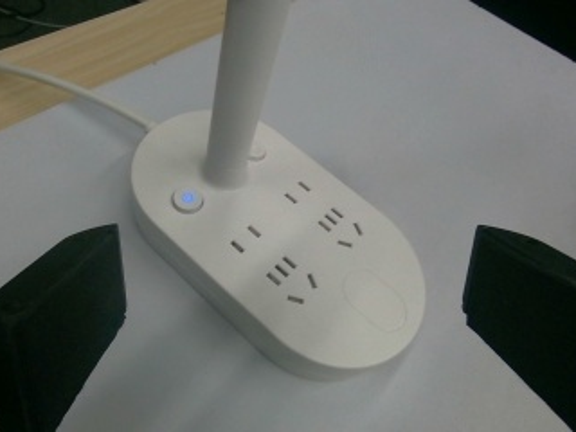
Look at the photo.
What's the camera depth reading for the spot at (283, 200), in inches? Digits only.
8.4
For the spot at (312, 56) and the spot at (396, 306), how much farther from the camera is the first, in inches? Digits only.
5.7
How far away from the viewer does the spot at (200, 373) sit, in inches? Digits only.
7.3
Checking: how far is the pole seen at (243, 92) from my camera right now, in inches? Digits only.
6.2
